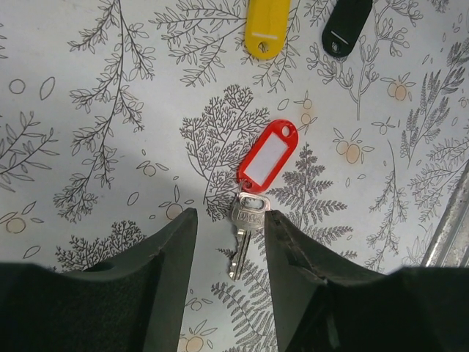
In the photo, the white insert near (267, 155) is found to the right of the gripper.
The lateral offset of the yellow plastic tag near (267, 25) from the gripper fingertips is 21 mm right.
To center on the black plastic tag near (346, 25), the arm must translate right.
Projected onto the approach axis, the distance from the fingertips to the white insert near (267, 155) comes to 37 mm.
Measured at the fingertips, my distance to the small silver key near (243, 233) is 24 mm.
